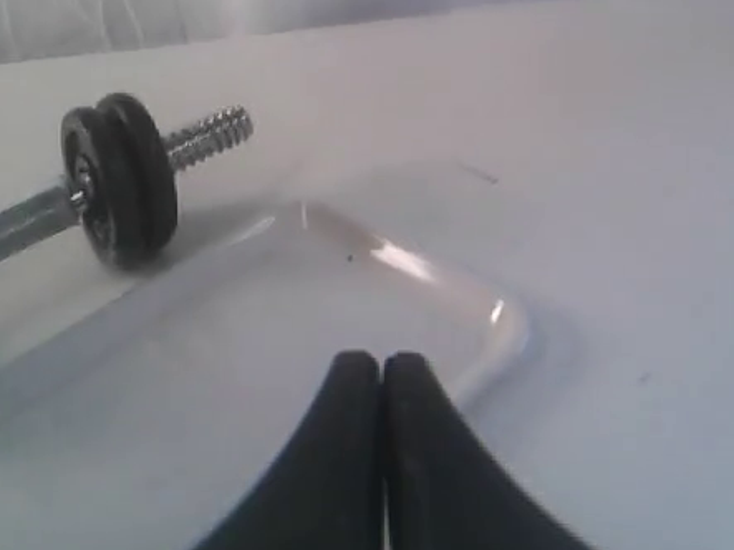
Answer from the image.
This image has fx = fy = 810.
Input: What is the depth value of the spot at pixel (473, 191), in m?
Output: 0.462 meters
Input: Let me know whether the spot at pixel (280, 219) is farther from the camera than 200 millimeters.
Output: Yes
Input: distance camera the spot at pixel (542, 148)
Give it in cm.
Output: 48.2 centimeters
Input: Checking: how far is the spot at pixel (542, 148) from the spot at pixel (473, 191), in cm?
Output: 5.6 centimeters
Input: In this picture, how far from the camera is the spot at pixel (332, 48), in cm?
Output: 65.5 centimeters
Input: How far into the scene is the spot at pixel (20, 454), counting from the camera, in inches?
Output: 14.8 inches
